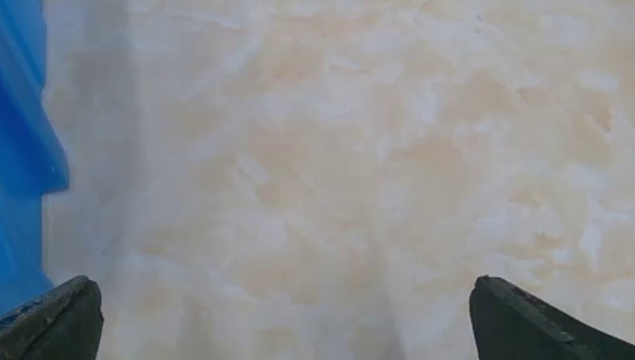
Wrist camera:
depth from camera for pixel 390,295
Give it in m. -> 0.217 m
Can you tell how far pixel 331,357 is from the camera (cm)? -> 20.5 cm
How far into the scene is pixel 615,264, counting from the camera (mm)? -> 226 mm
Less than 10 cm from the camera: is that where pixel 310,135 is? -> no
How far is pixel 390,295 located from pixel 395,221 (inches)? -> 1.2 in
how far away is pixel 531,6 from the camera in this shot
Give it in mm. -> 296 mm
